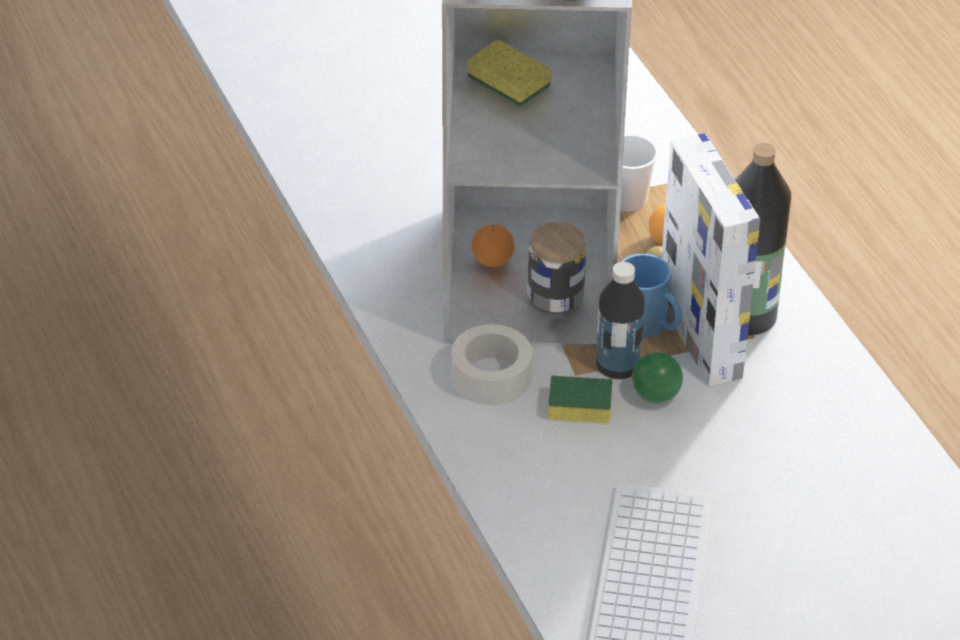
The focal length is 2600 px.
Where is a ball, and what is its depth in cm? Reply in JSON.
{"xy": [657, 377], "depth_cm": 359.1}
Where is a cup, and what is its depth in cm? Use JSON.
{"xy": [637, 171], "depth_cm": 386.5}
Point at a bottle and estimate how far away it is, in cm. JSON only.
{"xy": [620, 324], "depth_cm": 359.9}
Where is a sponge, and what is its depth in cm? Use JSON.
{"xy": [580, 399], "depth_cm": 359.8}
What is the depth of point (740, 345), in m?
3.626
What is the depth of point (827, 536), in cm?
346.3
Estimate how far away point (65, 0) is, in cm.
530.7
